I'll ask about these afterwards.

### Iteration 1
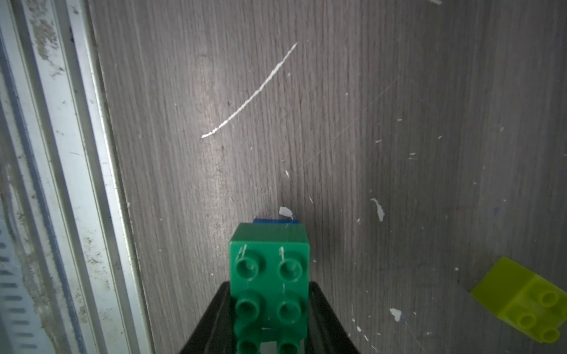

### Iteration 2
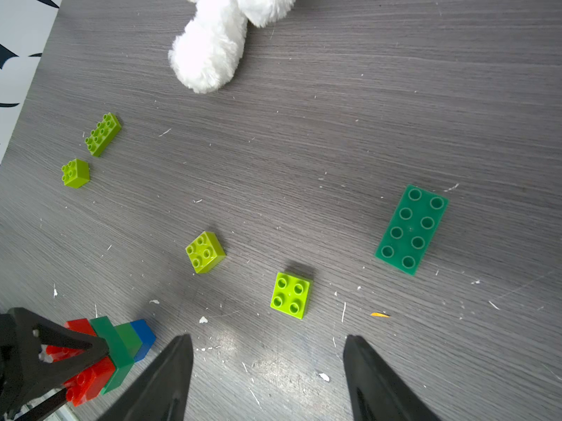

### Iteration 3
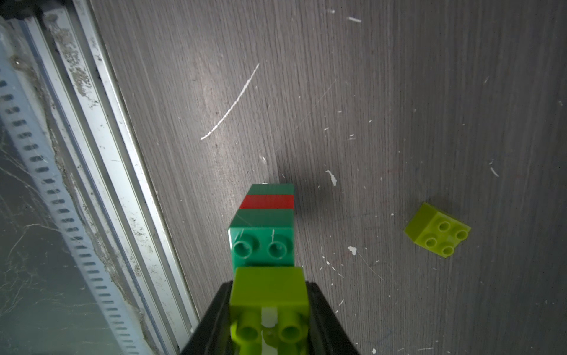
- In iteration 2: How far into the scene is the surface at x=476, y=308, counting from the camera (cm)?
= 18.8
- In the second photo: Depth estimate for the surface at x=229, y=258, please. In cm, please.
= 27.1
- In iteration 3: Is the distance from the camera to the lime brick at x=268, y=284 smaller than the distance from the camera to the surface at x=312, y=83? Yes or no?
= yes
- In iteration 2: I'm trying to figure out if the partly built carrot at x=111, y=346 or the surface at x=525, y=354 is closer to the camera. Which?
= surface at x=525, y=354
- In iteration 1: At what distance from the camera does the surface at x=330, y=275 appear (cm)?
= 13.9
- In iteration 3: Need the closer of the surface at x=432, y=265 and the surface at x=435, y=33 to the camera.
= surface at x=435, y=33
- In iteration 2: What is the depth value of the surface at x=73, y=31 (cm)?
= 50.2
